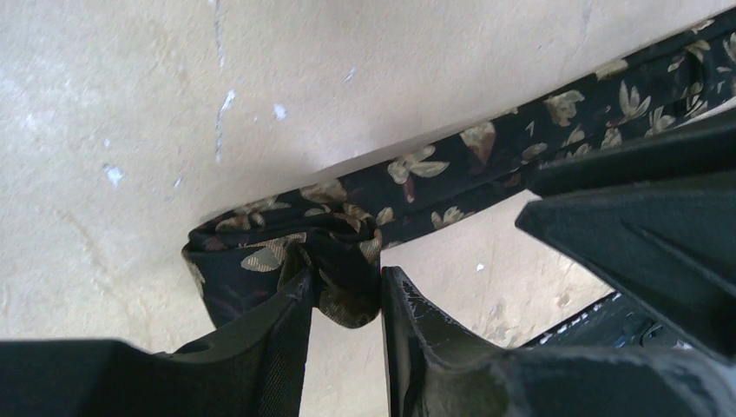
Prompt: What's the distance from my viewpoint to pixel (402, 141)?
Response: 19.5 centimetres

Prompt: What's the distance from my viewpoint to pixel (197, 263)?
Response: 14.3 centimetres

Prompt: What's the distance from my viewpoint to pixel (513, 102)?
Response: 21.6 centimetres

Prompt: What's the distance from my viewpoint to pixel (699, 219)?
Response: 11.6 centimetres

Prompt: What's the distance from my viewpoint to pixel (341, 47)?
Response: 16.7 centimetres

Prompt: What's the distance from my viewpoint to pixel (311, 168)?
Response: 18.0 centimetres

